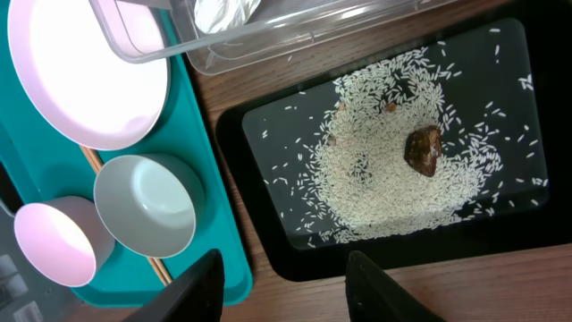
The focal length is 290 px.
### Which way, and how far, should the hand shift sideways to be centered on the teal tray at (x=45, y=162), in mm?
Left: 315mm

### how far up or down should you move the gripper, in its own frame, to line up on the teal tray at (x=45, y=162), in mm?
Down: 88mm

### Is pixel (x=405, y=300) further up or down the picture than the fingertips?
Down

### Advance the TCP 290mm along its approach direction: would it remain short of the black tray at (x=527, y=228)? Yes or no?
No

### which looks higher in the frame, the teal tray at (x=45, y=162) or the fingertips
The teal tray at (x=45, y=162)

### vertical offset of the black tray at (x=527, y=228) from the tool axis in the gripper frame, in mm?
Down: 85mm

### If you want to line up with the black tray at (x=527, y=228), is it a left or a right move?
Right

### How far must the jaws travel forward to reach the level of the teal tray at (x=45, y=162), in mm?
~267mm

